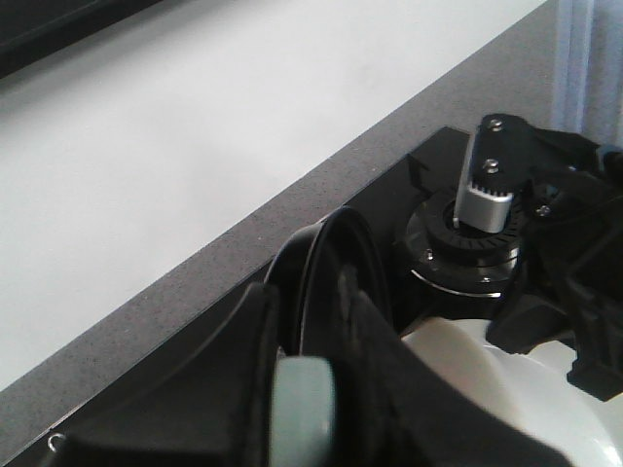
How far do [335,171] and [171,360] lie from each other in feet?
1.133

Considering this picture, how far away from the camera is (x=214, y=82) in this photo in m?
0.555

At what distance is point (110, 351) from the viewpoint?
556mm

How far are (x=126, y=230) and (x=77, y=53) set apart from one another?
0.202m

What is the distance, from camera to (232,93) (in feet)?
1.889

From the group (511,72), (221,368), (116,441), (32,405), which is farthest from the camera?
(511,72)

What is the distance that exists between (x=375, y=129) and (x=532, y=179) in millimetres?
548

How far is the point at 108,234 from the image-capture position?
551 mm

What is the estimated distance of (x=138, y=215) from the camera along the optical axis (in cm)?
56.6

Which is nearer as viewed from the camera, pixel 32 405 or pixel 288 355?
pixel 288 355

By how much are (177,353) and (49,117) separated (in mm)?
277

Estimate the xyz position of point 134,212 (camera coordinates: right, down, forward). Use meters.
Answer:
(-0.207, 0.001, 0.560)

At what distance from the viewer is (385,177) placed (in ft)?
2.197

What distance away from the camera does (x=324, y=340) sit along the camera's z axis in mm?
161

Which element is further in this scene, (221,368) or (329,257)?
(329,257)

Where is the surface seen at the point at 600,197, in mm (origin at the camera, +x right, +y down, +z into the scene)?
(140, -7, 235)

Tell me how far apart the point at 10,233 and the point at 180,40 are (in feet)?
0.861

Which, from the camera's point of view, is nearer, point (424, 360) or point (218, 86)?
point (424, 360)

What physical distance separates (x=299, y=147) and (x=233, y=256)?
0.182 metres

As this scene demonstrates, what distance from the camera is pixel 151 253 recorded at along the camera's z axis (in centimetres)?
60.0

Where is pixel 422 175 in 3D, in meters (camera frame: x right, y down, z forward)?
(0.150, -0.049, 0.649)

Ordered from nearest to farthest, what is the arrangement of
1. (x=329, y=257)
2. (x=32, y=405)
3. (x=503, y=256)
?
1. (x=329, y=257)
2. (x=503, y=256)
3. (x=32, y=405)

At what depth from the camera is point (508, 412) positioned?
329mm
